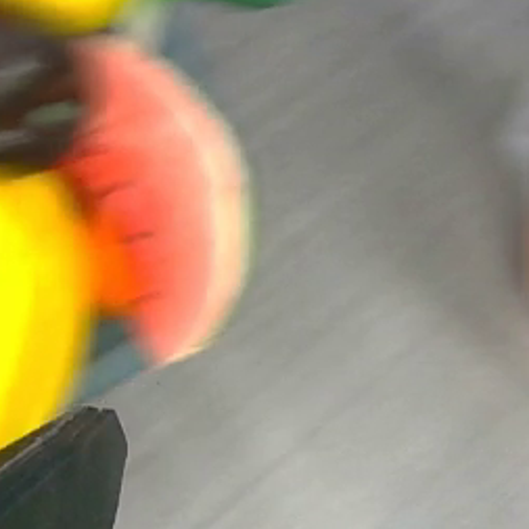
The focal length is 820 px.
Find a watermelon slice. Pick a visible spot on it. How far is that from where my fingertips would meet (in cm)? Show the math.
Where the fingertips would meet: pixel (357, 425), depth: about 14.9 cm
Watermelon slice: pixel (153, 164), depth: about 33.6 cm
Forward = object depth - fingertip depth = 33.6 - 14.9 = 18.7 cm
Right of the fingertips: about -8.8 cm
Down from the fingertips: about -8.4 cm
Straight-line distance = sqrt(forward^2 + right^2 + down^2) = sqrt(18.7^2 + (-8.8)^2 + (-8.4)^2) = 22.3 cm
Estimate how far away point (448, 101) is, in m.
0.49
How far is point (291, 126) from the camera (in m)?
0.47
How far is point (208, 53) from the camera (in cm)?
46.0
